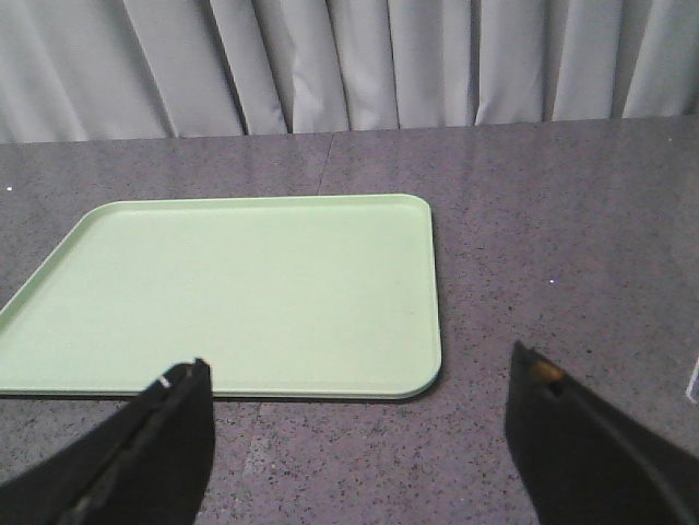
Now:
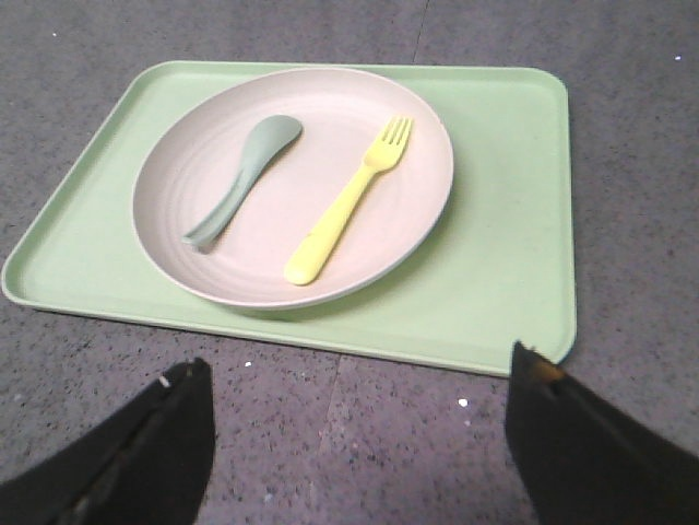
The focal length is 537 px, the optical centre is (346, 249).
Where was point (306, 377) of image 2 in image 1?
[232, 422]
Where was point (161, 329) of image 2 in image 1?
[103, 401]
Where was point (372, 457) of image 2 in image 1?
[288, 472]
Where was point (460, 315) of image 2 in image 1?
[357, 362]
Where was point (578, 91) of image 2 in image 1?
[440, 209]
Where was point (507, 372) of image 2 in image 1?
[392, 393]
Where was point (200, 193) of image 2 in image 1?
[141, 293]
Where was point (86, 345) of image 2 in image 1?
[33, 420]
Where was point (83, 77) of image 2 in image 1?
[37, 217]
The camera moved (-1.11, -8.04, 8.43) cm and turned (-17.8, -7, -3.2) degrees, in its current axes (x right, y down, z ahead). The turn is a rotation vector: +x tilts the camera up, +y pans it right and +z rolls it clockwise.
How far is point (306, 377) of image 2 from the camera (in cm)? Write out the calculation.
Same point in image 1: (232, 422)
Lens distortion: small
Corrected for the turn = (232, 422) rotated by (17.8, 7, 3.2) degrees = (299, 244)
Disparity in y = 244 - 377 = -133 px
Pixels from centre = 244 - 249 = -5 px
Depth = (focal length · move down - pixels from centre · move ahead) / disparity = (537 · (-8.04) - (-5) · 8.43) / (-133) = (-4317.48 - (-42.15)) / (-133) = -4275.33 / (-133) = 32.1 cm
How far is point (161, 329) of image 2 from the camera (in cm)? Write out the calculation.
Same point in image 1: (103, 401)
Lens distortion: small
Corrected for the turn = (103, 401) rotated by (17.8, 7, 3.2) degrees = (182, 216)
Disparity in y = 216 - 329 = -113 px
Pixels from centre = 216 - 249 = -33 px
Depth = (focal length · move down - pixels from centre · move ahead) / disparity = (537 · (-8.04) - (-33) · 8.43) / (-113) = (-4317.48 - (-278.19)) / (-113) = -4039.29 / (-113) = 35.7 cm
